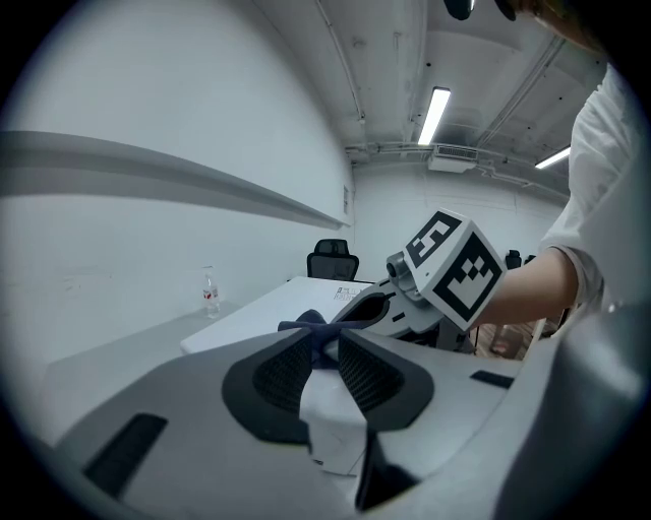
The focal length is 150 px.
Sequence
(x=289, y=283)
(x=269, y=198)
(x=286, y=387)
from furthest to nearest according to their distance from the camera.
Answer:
(x=269, y=198) > (x=289, y=283) > (x=286, y=387)

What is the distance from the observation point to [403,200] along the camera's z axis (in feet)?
10.799

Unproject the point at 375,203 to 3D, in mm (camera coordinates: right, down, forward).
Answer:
(1240, -1313, 3506)

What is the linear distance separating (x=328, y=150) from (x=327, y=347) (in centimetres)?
245.4

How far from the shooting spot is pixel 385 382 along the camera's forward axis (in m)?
0.063

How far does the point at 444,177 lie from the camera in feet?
9.574

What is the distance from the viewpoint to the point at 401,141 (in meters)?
2.521

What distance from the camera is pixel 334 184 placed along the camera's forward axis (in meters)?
2.303

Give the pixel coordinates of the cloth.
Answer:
[306,322]

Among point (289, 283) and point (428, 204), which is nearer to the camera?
point (289, 283)

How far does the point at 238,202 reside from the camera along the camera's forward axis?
0.924 m

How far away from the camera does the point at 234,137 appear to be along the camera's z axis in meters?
0.647

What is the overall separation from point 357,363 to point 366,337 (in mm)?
18

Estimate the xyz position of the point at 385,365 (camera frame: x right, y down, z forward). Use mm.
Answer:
(30, 54, 65)

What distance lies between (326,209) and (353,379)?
2.073m

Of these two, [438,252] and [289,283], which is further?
[289,283]

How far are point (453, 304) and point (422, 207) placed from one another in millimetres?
3965

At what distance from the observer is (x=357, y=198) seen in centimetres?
364.4
